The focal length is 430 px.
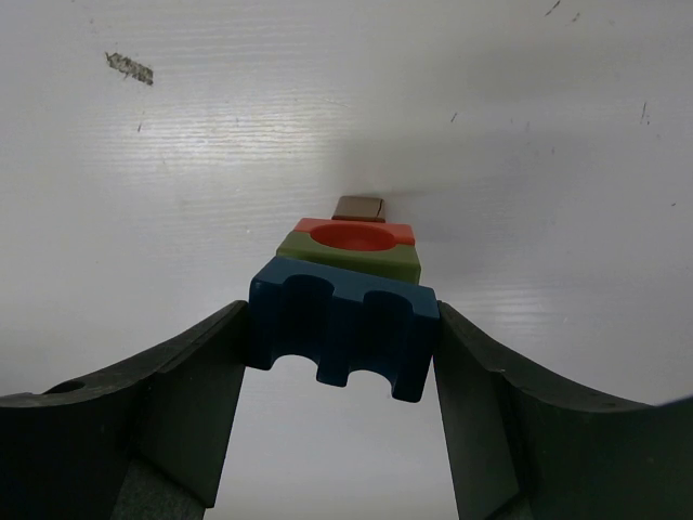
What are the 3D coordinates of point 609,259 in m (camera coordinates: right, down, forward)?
(0.174, 0.002, 0.291)

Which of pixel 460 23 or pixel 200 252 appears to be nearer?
pixel 460 23

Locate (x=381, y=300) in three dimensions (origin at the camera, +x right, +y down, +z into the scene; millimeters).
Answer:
(8, 14, 136)

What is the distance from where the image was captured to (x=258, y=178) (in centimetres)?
28.3

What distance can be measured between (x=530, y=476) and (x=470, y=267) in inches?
9.39

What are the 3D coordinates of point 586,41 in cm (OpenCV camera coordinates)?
(13.7, -12.8, 25.0)

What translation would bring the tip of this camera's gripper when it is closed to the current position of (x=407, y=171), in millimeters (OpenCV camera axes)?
(39, -75, 129)

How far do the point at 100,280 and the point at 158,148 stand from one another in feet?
0.362

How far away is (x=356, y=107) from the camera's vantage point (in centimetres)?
26.7

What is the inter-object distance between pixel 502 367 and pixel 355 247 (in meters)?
0.118

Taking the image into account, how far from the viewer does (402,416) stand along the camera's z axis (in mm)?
338

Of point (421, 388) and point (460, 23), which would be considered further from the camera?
point (460, 23)

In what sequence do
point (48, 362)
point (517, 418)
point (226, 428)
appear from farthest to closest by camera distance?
point (48, 362)
point (226, 428)
point (517, 418)

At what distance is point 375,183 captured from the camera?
28.1cm

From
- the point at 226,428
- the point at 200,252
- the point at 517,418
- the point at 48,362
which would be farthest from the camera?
the point at 48,362

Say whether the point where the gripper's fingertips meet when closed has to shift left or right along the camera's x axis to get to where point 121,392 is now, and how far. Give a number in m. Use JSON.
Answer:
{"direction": "left", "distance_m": 0.033}

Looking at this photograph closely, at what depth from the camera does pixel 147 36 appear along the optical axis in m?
0.258

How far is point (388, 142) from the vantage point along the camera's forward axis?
0.894 feet

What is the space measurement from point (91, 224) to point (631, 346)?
401 mm

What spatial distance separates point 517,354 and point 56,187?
319 millimetres

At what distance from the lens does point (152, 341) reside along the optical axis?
0.326 m

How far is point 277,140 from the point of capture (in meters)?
0.275

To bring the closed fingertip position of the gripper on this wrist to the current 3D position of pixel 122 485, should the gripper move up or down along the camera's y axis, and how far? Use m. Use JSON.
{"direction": "down", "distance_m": 0.020}

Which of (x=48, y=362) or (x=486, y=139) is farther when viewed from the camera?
(x=48, y=362)

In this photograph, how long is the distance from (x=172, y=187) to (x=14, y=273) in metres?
0.144

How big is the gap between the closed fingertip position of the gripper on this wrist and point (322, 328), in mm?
13

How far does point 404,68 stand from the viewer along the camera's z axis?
0.848 feet
